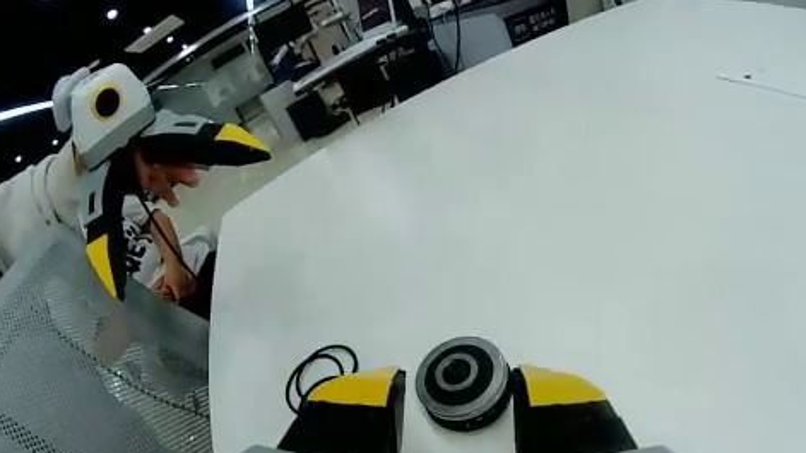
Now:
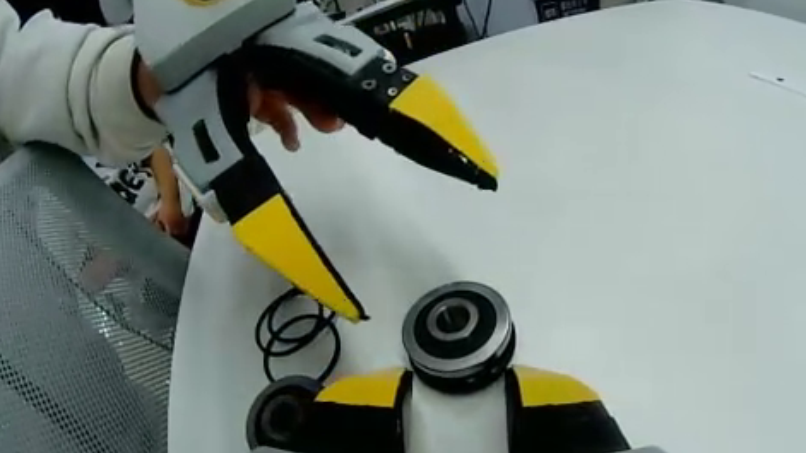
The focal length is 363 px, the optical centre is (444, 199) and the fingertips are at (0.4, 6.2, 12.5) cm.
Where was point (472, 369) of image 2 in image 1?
[477, 411]
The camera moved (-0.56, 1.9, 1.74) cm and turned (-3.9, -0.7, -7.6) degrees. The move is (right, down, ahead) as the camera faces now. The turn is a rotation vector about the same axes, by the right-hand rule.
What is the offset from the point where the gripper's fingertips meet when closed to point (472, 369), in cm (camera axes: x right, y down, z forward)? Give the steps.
Same point in image 1: (477, 411)
Lens distortion: too large to triangulate
Depth by eye ≈ 11.3 cm
Right of the camera ≈ 1.0 cm
Down from the camera ≈ 5.8 cm
From the fingertips = (right, down, depth) - fingertips = (1.0, 5.8, 11.3) - (0.4, 6.2, 12.5) = (0.6, -0.4, -1.2) cm
If I closed now, would that point be between the fingertips? yes
